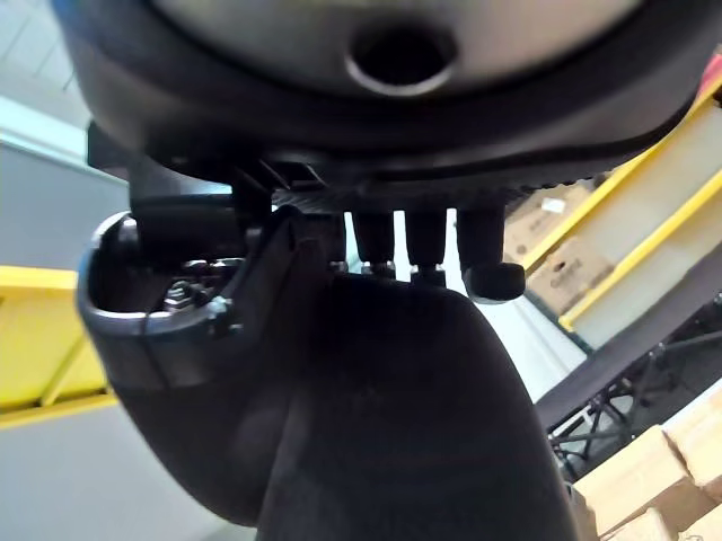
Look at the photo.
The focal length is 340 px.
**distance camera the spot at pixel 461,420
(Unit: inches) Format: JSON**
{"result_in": 2.7}

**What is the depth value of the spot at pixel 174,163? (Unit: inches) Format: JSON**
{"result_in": 2.4}

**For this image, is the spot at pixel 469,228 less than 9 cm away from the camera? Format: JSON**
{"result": false}

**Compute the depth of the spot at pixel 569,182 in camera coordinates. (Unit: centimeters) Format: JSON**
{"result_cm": 6.5}

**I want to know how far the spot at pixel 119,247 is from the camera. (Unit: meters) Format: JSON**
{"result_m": 0.065}

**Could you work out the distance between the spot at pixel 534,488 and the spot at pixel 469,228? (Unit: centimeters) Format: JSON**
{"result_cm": 8.5}

